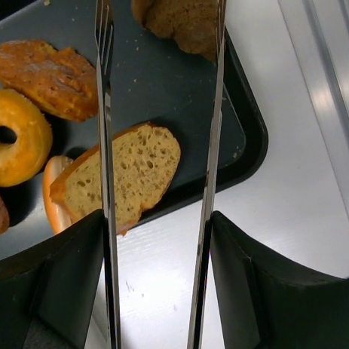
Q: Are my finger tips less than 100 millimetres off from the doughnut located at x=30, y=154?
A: Nope
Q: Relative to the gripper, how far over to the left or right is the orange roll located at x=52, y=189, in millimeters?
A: 87 millimetres left
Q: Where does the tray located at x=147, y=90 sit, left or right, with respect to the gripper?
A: Left
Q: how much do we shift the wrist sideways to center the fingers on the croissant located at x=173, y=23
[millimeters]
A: 9 millimetres right
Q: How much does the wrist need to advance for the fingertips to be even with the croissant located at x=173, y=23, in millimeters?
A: 159 millimetres
